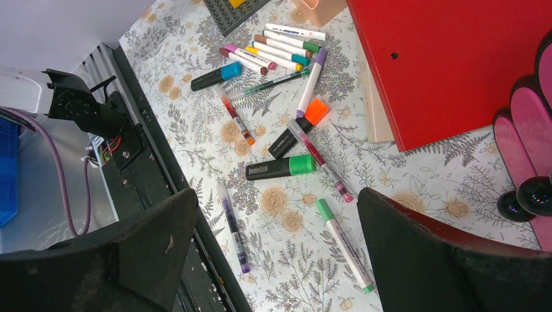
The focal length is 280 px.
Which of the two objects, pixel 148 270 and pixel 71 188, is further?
pixel 71 188

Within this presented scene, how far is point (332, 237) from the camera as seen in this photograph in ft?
1.18

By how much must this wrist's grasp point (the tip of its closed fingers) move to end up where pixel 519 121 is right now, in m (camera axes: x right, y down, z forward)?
(0.212, -0.051, 0.095)

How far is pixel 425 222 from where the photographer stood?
0.306 ft

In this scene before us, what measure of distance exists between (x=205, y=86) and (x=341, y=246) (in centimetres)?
36.8

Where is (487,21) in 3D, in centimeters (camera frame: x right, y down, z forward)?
(23.0, -15.2, 30.7)

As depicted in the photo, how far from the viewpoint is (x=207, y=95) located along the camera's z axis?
0.52 metres

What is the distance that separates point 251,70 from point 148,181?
0.28m

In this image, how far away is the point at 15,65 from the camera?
67.3cm

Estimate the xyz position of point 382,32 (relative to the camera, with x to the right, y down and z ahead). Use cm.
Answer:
(12.2, -14.9, 32.8)

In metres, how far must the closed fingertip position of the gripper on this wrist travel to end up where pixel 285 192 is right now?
0.26

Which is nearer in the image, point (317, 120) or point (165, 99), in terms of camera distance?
point (317, 120)

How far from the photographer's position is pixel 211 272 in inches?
16.48

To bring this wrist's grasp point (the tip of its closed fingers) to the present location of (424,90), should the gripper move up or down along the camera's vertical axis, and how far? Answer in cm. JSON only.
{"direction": "up", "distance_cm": 9.7}

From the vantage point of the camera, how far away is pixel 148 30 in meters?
0.67

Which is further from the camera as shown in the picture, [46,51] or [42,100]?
[46,51]

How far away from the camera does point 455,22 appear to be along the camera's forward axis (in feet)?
1.03

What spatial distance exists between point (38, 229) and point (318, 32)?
0.72 m

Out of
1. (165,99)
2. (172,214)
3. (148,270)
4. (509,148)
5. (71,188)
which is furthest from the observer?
(71,188)

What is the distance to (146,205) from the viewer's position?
501mm

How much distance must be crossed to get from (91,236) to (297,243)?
0.31 m

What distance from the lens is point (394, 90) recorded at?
32.6 cm

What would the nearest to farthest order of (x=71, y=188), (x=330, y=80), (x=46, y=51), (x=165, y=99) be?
(x=330, y=80), (x=165, y=99), (x=71, y=188), (x=46, y=51)

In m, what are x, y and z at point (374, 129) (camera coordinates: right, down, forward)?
(0.122, -0.038, 0.356)

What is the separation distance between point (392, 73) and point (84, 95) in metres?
0.50

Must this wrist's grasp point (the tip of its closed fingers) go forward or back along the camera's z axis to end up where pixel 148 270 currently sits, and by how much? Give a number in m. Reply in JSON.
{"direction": "back", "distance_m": 0.056}

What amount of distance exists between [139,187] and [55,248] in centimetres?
49.3
